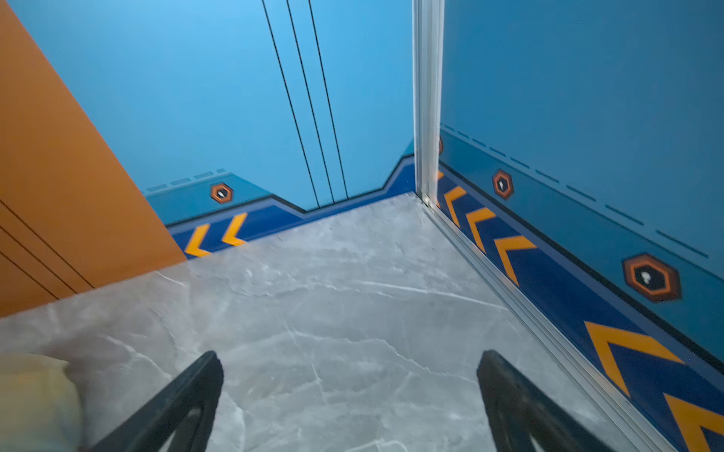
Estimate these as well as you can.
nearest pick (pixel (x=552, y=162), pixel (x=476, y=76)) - pixel (x=552, y=162)
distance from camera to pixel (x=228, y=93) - 45.0 cm
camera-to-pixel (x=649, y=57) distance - 20.6 cm
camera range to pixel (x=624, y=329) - 27.9 cm
